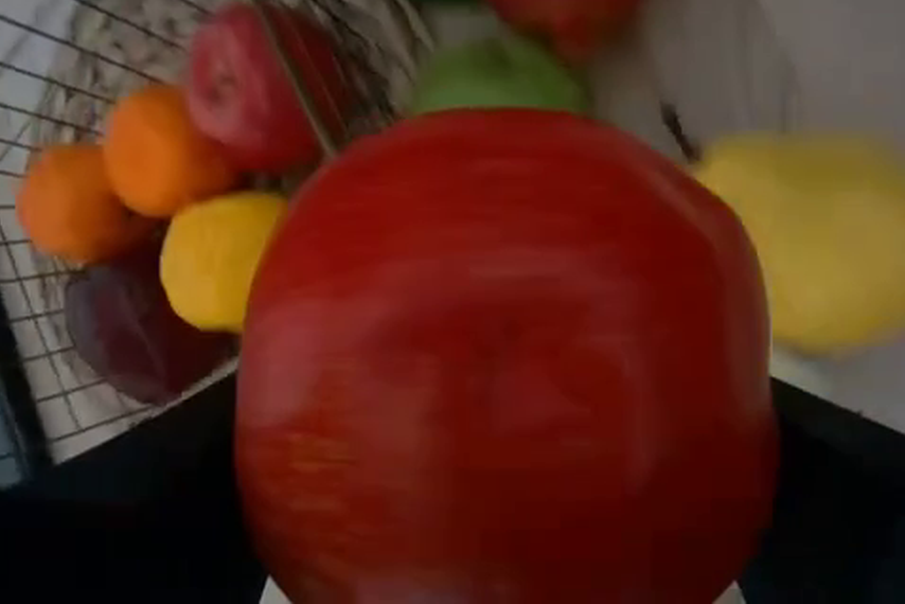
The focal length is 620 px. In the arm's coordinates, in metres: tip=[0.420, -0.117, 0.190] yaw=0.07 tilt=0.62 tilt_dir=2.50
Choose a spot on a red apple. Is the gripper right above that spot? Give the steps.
Red apple: at (508, 368)
Going straight down, the gripper lands at: (500, 375)
Gap right in the image ≈ 0.020 m
Gap up in the image ≈ 0.007 m
Image right, in the arm's axes = (cos(yaw), sin(yaw)) = (cos(0.07), sin(0.07)) = (0.998, 0.070)
Image up, in the arm's axes = (-sin(yaw), cos(yaw)) = (-0.070, 0.998)
Move = gap right × image right + gap up × image up = 0.020 × (0.998, 0.070) + 0.007 × (-0.070, 0.998) = (0.019, 0.008) m
Goal = tip + move = (0.420, -0.117) + (0.019, 0.008) = (0.439, -0.109) m
Distance to move = √(0.019² + 0.008²) = 0.021 m
Lined up (within 0.02 m)? 0.021 ≥ 0.02, so no
